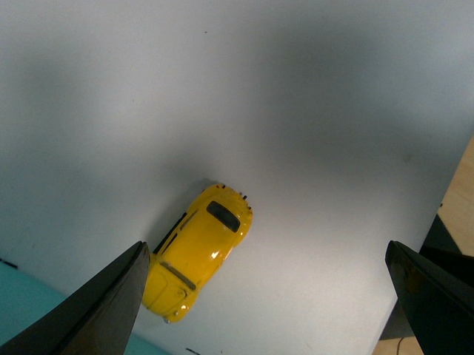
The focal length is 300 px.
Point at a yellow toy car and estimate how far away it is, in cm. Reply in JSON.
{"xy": [196, 252], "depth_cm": 18.6}
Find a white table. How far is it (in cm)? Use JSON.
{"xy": [296, 111], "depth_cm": 23.5}
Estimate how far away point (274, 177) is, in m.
0.230
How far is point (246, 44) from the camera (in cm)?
23.6
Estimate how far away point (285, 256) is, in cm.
22.8
